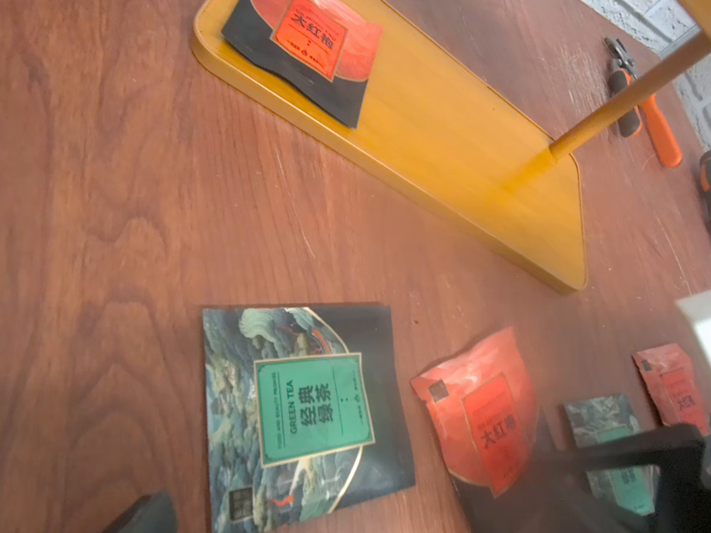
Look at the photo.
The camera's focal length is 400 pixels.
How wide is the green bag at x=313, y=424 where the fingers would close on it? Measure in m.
~0.087 metres
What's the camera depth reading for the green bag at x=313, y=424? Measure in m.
~0.165 metres
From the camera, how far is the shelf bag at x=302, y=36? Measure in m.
~0.224 metres
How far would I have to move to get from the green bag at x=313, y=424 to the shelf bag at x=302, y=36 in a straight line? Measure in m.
~0.194 metres
